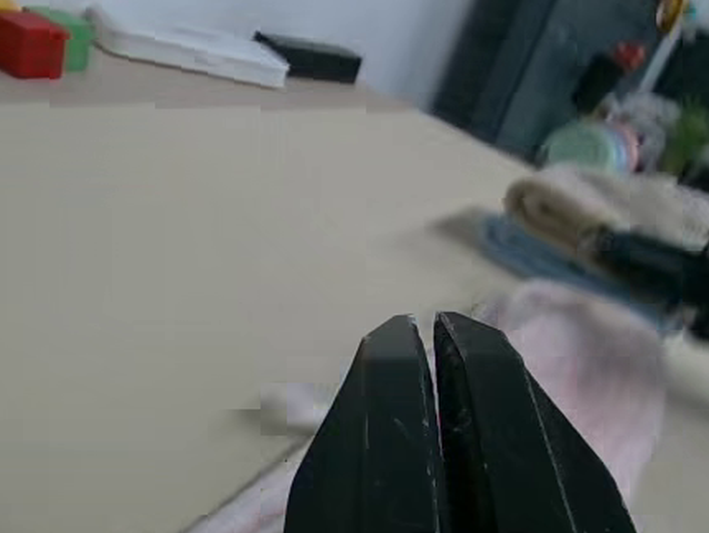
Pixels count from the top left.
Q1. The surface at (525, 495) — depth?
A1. Estimated at 6.1 centimeters.

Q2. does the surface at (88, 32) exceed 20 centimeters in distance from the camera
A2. yes

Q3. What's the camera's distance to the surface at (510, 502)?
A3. About 6.0 centimeters.

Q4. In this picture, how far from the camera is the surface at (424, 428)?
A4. It's roughly 6.7 centimeters from the lens.

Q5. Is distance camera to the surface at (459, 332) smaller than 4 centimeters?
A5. no

